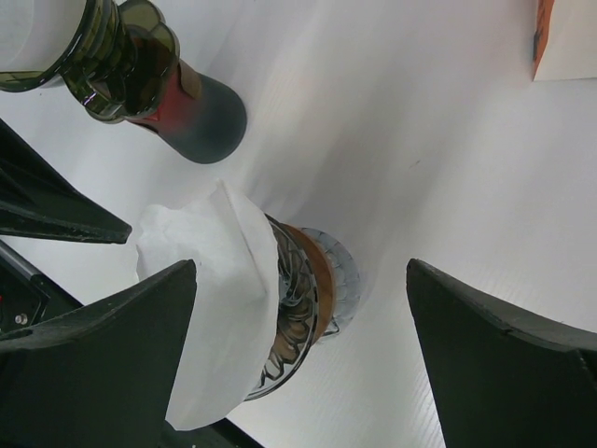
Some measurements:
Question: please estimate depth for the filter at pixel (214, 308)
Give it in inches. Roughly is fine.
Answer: 7

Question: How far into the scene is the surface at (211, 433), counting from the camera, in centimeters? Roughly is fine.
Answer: 37

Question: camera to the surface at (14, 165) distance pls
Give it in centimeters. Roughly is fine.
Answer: 15

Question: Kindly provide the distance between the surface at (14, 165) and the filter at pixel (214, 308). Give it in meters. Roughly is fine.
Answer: 0.11

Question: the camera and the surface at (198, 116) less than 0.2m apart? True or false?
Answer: false

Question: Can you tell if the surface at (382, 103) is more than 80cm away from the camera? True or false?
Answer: false

